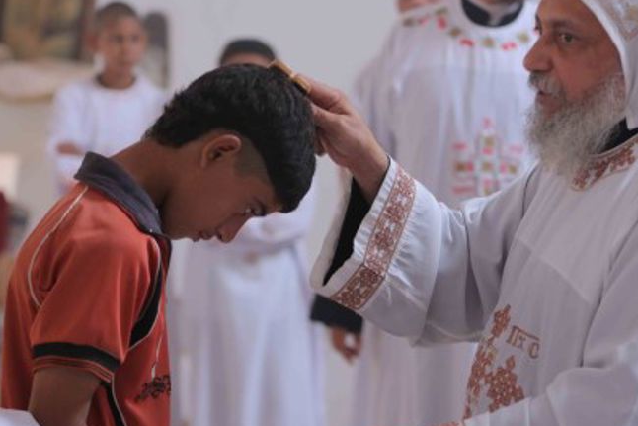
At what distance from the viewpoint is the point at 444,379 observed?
15.1ft

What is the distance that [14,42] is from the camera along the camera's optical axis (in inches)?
387

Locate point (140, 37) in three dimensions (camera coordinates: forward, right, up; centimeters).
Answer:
(759, -91, 90)

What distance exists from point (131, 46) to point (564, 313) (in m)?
5.19

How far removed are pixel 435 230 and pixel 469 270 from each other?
123mm

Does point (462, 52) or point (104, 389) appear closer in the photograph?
point (104, 389)

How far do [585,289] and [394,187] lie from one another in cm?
54

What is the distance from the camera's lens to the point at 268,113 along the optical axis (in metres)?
2.48

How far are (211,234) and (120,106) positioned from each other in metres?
4.89

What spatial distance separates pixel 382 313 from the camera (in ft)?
9.75

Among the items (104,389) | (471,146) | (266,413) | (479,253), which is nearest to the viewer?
(104,389)

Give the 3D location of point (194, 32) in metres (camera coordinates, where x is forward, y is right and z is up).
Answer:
(9.28, -0.78, 1.13)

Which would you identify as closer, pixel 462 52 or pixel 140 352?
pixel 140 352

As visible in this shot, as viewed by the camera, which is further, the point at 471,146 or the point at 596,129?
the point at 471,146

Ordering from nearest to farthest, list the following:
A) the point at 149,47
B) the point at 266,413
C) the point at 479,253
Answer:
1. the point at 479,253
2. the point at 266,413
3. the point at 149,47

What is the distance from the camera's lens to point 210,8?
9276 mm

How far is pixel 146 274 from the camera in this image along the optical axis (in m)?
2.32

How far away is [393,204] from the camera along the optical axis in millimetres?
2972

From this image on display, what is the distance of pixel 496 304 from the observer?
2943mm

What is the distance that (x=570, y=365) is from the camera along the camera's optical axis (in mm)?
2608

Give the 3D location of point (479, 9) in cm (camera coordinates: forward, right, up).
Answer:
(492, 54, 68)

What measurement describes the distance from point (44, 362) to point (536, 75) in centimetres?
115

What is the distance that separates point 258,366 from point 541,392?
11.7 feet
